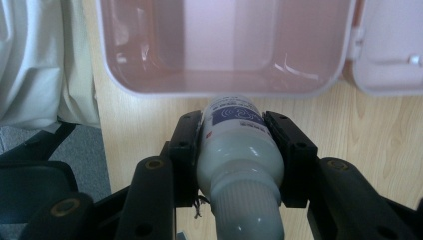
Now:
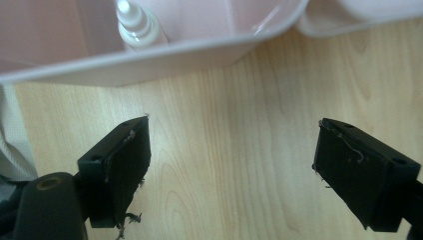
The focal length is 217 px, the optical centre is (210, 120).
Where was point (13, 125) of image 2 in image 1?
[78, 82]
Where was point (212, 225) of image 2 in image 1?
hidden
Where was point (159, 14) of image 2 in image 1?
[216, 20]
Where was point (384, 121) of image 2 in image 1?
[367, 136]
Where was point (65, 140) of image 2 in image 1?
[124, 106]
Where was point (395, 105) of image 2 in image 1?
[380, 126]
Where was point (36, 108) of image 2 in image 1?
[105, 77]
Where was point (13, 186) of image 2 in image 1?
[59, 124]
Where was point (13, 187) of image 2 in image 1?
[59, 125]
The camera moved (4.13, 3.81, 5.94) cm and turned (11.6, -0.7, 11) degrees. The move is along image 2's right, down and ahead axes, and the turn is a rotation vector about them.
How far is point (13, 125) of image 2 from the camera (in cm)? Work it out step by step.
In image 1: (78, 82)
Lens distortion: small
Corrected for the turn = (78, 82) rotated by (-11.6, 0.7, -11) degrees = (81, 151)
Parallax in x = 81 − 13 = 68 px
Pixels from centre = 81 − 210 = -129 px
Depth = (focal length × move right − pixels from centre × move ahead) / parallax = (217 × 4.13 − (-129) × 5.94) / 68 = (896.21 − (-766.26)) / 68 = 1662.47 / 68 = 24.4 cm
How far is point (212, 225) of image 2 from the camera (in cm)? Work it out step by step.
In image 1: hidden, so can't triangulate
Estimated depth ≈ 23.3 cm
